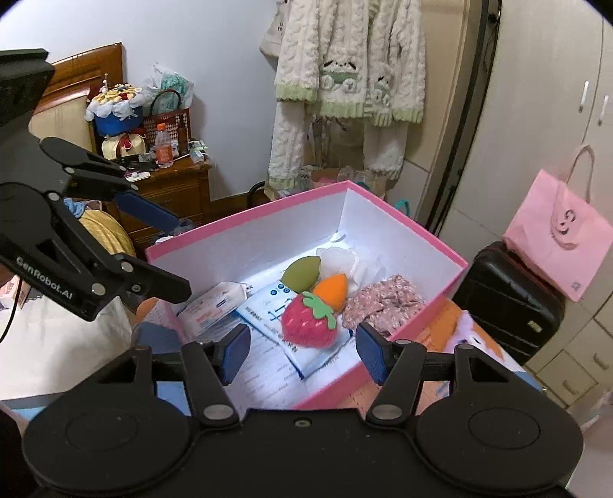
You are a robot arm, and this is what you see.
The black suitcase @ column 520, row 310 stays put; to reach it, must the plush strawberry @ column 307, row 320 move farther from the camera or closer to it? Farther
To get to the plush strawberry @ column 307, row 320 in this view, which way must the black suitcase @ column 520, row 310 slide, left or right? Left
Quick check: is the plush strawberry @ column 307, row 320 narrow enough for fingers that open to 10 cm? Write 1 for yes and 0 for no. 1
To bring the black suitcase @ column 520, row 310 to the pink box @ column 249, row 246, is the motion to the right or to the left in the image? Left
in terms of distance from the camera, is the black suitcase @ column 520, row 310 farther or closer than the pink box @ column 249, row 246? Farther
